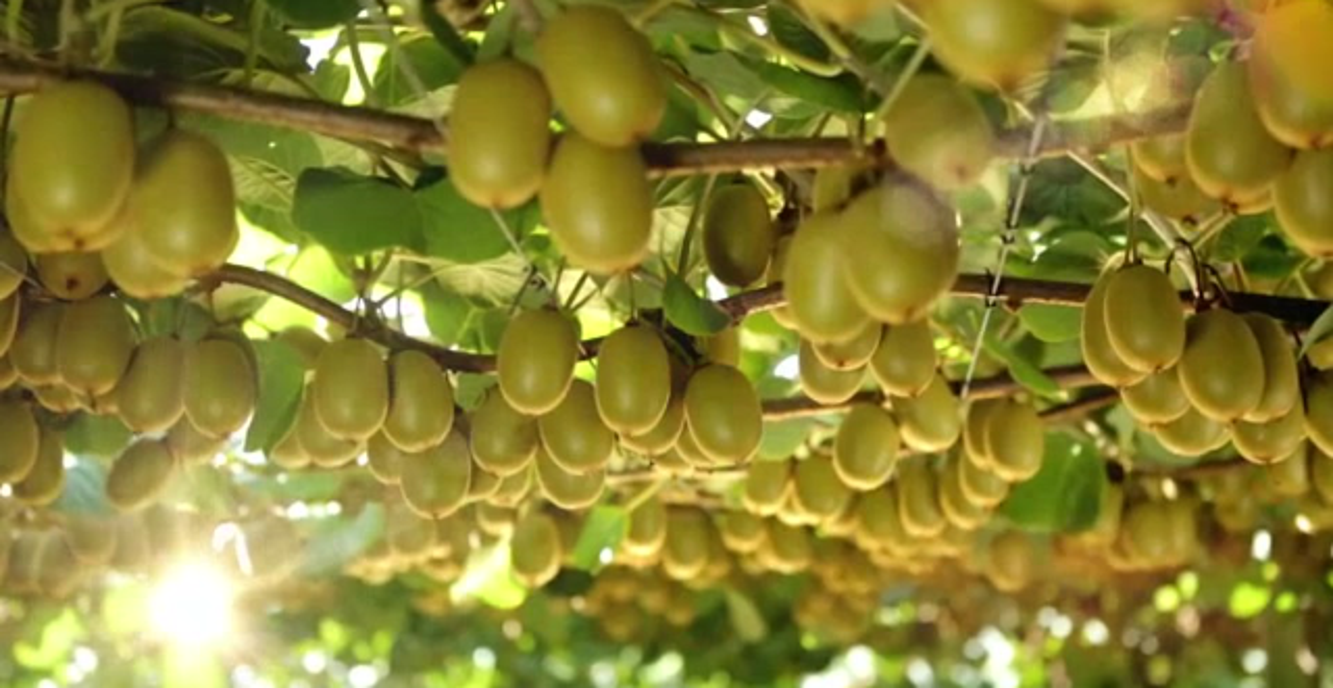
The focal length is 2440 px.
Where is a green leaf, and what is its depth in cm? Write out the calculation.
Location: (355, 211)
Endpoints: (296, 197), (419, 228)
Apparent span = √((419 - 296)² + (228 - 197)²) = 127 px
Actual span ≈ 6.0 cm
Depth = focal length × actual span / apparent span = 2440 × 6.0 / 127 = 115.3 cm
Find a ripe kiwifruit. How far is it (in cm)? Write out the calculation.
Location: (73, 159)
Endpoints: (65, 249), (80, 82)
Apparent span = √((80 - 65)² + (249 - 82)²) = 168 px
Actual span ≈ 6.6 cm
Depth = focal length × actual span / apparent span = 2440 × 6.6 / 168 = 95.9 cm
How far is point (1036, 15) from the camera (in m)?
0.835
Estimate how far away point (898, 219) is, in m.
0.969
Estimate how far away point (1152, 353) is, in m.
1.107
